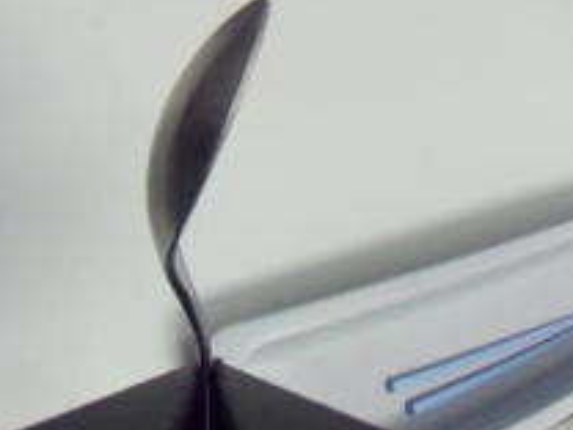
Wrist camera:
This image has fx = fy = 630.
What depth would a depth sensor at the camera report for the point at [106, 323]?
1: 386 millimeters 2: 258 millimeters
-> 2: 258 millimeters
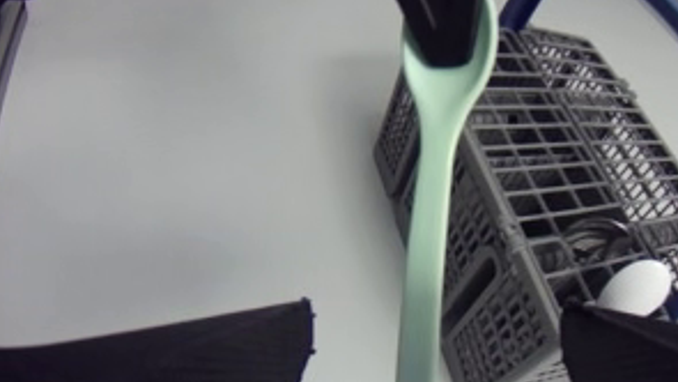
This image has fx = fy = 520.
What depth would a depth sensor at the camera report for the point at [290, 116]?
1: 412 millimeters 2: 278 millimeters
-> 1: 412 millimeters
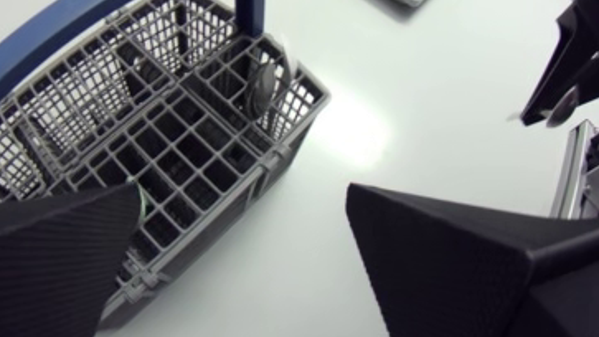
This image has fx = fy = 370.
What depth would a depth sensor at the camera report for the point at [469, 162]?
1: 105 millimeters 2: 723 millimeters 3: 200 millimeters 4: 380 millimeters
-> 4: 380 millimeters
